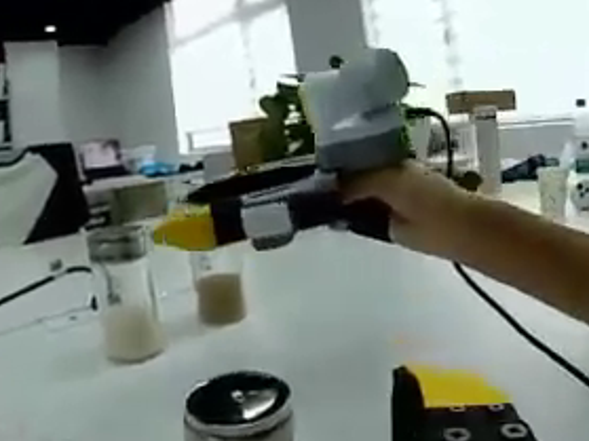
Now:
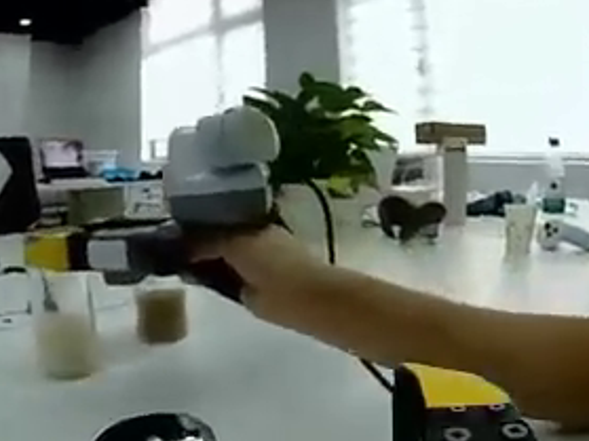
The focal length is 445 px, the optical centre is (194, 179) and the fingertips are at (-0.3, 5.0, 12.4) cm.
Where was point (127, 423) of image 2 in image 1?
[213, 381]
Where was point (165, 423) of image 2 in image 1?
[244, 379]
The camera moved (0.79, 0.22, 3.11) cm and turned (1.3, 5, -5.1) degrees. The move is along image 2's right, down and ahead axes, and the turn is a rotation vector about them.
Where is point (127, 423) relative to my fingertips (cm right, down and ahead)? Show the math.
Match in image 1: (213, 381)
Lens distortion: too large to triangulate
Depth by eye: about 13.9 cm
Right of the camera: about -2.3 cm
Down from the camera: about 8.6 cm
Offset = (right, down, depth) - fingertips = (-2.3, 8.6, 13.9) - (-0.3, 5.0, 12.4) = (-2.0, 3.6, 1.5) cm
Would closing now pinch that exact spot? no
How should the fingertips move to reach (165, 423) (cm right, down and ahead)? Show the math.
Match in image 1: (244, 379)
Lens distortion: too large to triangulate
Depth by eye: about 13.9 cm
Right of the camera: about -1.0 cm
Down from the camera: about 8.5 cm
Offset = (right, down, depth) - fingertips = (-1.0, 8.5, 13.9) - (-0.3, 5.0, 12.4) = (-0.7, 3.5, 1.5) cm
Would closing now pinch that exact spot? no
